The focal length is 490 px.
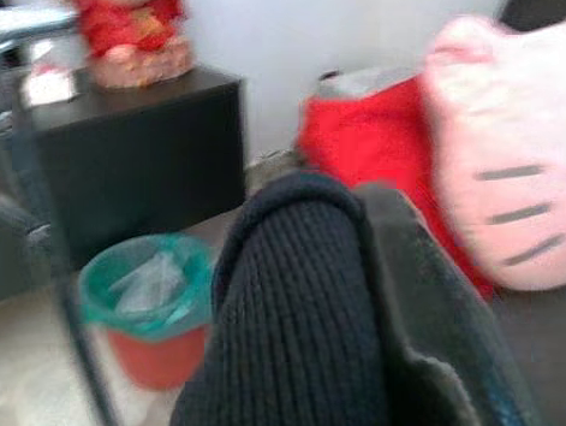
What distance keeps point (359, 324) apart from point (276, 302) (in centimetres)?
1.0

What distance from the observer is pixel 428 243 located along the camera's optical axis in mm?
71

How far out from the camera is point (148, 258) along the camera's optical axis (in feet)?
3.470

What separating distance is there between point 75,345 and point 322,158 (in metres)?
0.422

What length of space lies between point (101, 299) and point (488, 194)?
2.430ft

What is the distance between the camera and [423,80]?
63.8cm

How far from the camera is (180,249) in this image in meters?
1.057

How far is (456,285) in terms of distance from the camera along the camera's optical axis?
0.066 meters

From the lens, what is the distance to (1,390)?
102.9 cm

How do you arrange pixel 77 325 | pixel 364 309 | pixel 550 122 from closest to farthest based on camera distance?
pixel 364 309 → pixel 77 325 → pixel 550 122

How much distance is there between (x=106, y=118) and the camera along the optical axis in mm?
952

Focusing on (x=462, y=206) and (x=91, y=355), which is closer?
(x=91, y=355)

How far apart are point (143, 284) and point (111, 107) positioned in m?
0.368

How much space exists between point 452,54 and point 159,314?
63.6cm

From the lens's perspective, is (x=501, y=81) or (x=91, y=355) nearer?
(x=91, y=355)

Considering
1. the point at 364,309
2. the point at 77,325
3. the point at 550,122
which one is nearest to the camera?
the point at 364,309

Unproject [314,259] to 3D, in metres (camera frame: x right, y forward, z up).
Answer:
(0.004, 0.063, -0.006)

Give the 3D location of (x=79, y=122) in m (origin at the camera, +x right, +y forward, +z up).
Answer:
(-0.390, 0.926, 0.174)

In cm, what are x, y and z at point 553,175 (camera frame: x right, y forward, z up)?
(31.7, 58.8, 4.4)

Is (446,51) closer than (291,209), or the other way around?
(291,209)

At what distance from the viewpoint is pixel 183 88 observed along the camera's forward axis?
1.094 meters

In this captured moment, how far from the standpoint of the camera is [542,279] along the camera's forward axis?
24.72 inches

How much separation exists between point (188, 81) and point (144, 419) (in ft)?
2.447
